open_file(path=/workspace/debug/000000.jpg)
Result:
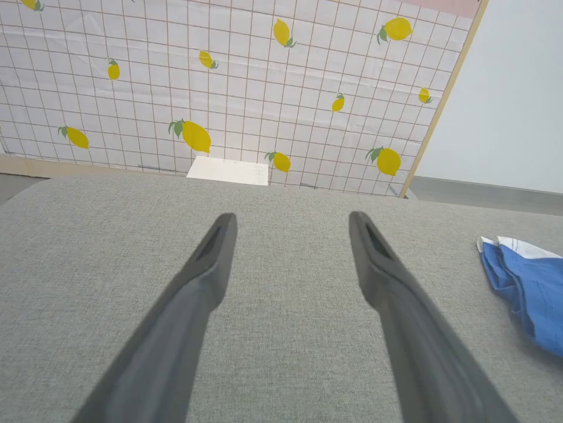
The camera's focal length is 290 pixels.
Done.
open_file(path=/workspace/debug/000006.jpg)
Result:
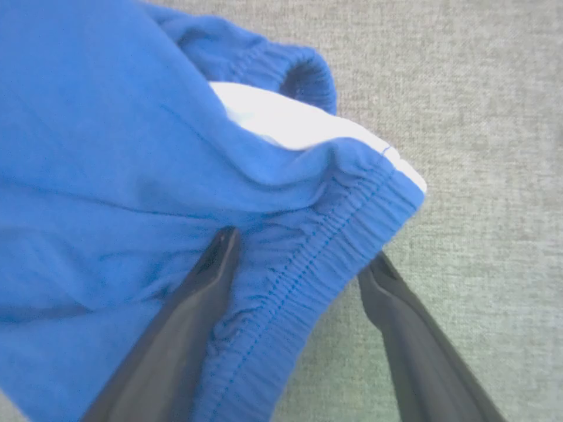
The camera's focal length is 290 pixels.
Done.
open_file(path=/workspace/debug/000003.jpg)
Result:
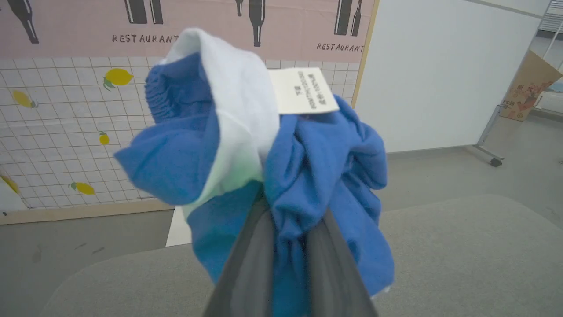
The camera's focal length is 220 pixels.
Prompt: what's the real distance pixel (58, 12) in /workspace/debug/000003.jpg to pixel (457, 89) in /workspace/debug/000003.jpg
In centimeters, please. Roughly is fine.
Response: 164 cm

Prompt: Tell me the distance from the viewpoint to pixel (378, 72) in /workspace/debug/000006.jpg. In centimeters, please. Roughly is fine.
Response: 10 cm

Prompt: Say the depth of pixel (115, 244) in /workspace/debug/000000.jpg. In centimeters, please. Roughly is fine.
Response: 25 cm

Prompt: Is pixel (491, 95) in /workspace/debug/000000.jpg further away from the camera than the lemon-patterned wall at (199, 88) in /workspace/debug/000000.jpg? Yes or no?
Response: Yes

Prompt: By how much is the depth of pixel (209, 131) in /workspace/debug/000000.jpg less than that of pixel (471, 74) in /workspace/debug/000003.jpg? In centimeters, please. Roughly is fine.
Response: 32 cm

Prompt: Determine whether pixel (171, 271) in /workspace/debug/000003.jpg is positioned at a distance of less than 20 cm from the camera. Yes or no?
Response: No

